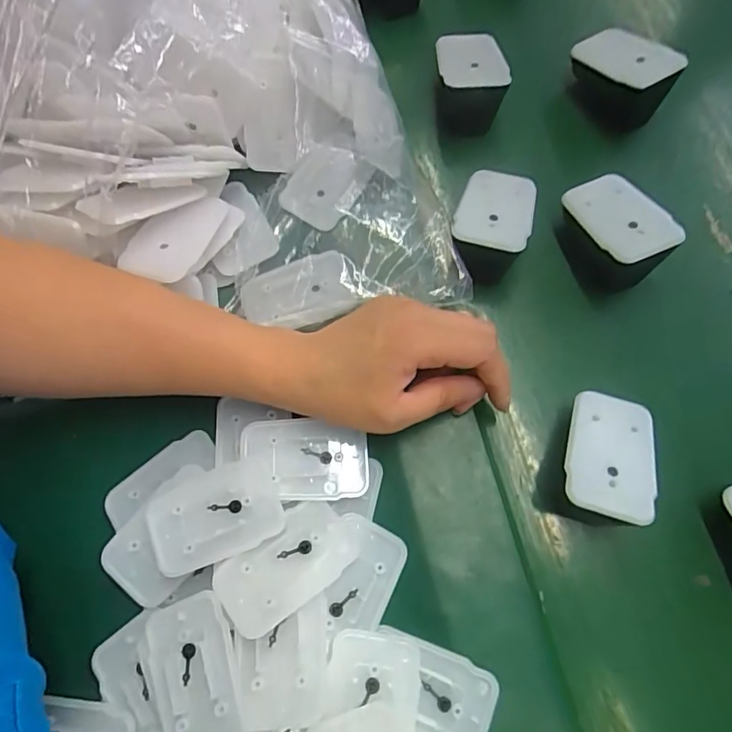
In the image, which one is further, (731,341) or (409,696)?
(731,341)

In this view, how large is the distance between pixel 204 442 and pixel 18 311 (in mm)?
117

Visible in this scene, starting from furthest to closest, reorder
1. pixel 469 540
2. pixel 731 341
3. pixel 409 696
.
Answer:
pixel 731 341
pixel 469 540
pixel 409 696

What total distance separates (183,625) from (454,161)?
33.5 centimetres

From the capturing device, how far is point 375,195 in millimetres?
301

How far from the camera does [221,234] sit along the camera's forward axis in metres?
0.316

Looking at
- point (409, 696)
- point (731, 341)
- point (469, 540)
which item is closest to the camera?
point (409, 696)

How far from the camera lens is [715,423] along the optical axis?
1.033ft

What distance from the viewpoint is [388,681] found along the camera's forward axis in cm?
25.8

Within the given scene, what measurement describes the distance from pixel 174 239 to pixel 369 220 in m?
0.115

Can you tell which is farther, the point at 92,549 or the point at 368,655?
the point at 92,549

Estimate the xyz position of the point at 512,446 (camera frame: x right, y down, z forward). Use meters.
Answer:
(0.087, 0.048, 0.311)

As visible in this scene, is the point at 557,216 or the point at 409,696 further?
the point at 557,216

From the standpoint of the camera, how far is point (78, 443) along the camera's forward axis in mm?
314

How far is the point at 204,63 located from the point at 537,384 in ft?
0.892

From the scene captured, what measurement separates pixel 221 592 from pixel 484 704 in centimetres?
14.1

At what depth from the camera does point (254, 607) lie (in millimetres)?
256

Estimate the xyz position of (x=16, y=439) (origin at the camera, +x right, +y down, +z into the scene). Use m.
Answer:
(-0.208, 0.044, 0.313)

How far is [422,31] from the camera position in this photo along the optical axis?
1.383 feet

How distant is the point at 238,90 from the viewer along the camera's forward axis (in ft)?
1.087

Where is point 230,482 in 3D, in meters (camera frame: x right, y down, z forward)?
(-0.073, 0.062, 0.281)

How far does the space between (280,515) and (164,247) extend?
167 mm

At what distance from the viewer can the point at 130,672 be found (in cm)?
26.6
